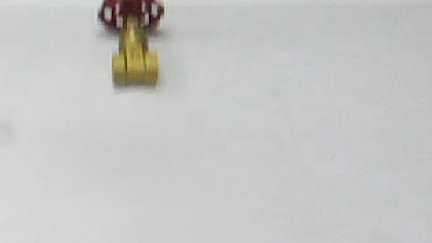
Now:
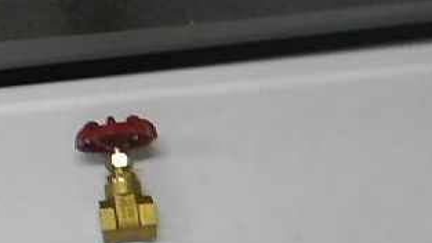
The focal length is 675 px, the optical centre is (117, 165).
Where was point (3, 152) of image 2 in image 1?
[39, 32]
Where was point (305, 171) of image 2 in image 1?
[284, 61]
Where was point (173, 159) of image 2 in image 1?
[176, 46]
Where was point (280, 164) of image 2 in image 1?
[264, 56]
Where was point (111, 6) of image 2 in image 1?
out of view
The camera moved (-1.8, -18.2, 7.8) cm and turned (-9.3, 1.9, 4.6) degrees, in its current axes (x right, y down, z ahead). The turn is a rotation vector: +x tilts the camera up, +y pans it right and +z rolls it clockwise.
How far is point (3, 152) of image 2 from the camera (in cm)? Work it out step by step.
Match in image 1: (39, 32)
Lens distortion: small
With the camera's turn undone = (39, 32) rotated by (9.3, -1.9, -4.6) degrees = (-3, -79)
Shift in y = -79 - 152 = -231 px
Pixels from centre = -79 - 165 = -244 px
Depth = (focal length * move down - pixels from centre * move ahead) / shift = (675 * (-18.2) - (-244) * 7.8) / (-231) = (-12285 - (-1903.2)) / (-231) = -10381.8 / (-231) = 44.9 cm
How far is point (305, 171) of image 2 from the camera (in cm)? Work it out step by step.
Match in image 1: (284, 61)
Lens distortion: small
With the camera's turn undone = (284, 61) rotated by (9.3, -1.9, -4.6) degrees = (253, -67)
Shift in y = -67 - 171 = -238 px
Pixels from centre = -67 - 165 = -232 px
Depth = (focal length * move down - pixels from centre * move ahead) / shift = (675 * (-18.2) - (-232) * 7.8) / (-238) = (-12285 - (-1809.6)) / (-238) = -10475.4 / (-238) = 44.0 cm
